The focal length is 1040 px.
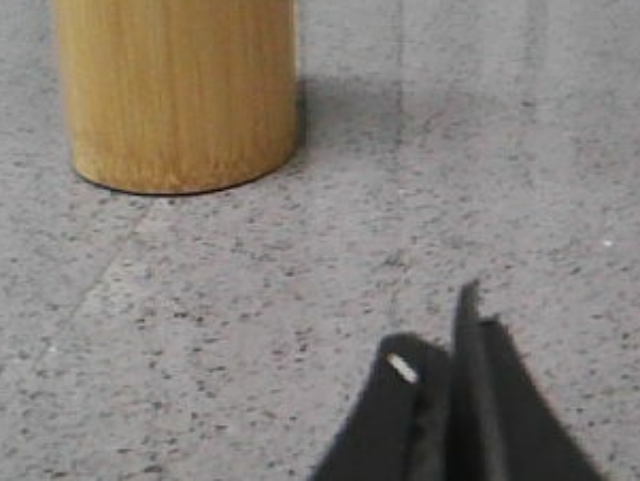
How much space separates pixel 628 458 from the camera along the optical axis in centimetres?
23.9

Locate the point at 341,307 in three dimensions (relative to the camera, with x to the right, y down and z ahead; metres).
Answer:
(0.006, 0.018, 0.296)

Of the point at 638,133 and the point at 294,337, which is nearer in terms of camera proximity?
the point at 294,337

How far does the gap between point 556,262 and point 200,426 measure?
0.119 m

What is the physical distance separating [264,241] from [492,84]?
15.7 cm

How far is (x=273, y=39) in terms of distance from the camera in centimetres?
35.0

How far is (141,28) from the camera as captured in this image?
32.9 cm

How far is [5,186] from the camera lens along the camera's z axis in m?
0.368

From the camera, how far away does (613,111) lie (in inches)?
16.14

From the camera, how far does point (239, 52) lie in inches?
13.40

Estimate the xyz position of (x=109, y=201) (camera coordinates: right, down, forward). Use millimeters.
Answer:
(-69, -14, 356)

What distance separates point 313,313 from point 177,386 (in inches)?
1.74

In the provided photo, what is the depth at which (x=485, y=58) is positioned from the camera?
46.7cm

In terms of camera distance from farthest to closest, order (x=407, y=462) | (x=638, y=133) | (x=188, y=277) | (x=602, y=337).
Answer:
(x=638, y=133)
(x=188, y=277)
(x=602, y=337)
(x=407, y=462)

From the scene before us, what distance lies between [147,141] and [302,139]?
0.068 meters

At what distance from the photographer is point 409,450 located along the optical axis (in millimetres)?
89

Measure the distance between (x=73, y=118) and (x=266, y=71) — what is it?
6.7 centimetres

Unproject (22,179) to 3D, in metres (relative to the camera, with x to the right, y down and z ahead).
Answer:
(-0.101, -0.022, 0.373)

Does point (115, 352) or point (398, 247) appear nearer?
point (115, 352)

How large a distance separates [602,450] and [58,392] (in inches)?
5.18

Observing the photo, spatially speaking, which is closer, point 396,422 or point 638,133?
point 396,422

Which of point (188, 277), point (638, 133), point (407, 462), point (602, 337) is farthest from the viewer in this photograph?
point (638, 133)

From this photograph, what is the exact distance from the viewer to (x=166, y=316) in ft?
0.974
